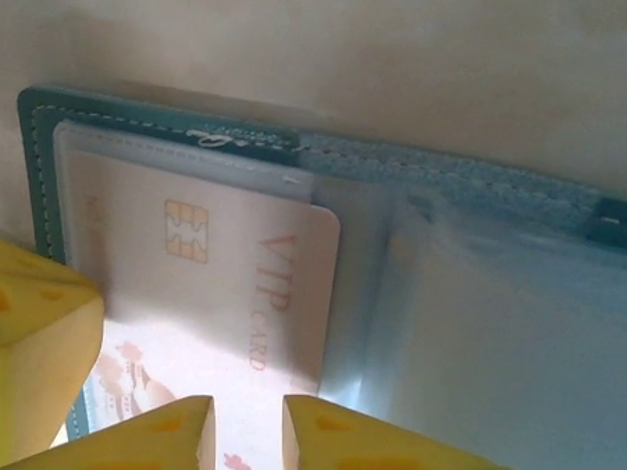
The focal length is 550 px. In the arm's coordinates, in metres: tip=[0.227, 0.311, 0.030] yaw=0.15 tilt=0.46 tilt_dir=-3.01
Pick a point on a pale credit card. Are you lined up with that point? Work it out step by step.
Pale credit card: pixel (218, 278)
Where the gripper would land: (277, 378)
Gap right in the picture ≈ -0.011 m
Gap up in the picture ≈ 0.019 m
Picture right, in the arm's axes = (cos(yaw), sin(yaw)) = (cos(0.15), sin(0.15)) = (0.989, 0.149)
Picture up, in the arm's axes = (-sin(yaw), cos(yaw)) = (-0.149, 0.989)
Move = gap right · picture right + gap up · picture up = -0.011 · (0.989, 0.149) + 0.019 · (-0.149, 0.989) = (-0.014, 0.017) m
New position = tip + move = (0.227, 0.311) + (-0.014, 0.017) = (0.213, 0.328) m
Length of the move = √((-0.014)² + 0.017²) = 0.022 m
Lined up (within 0.02 m)? 0.022 ≥ 0.02, so no
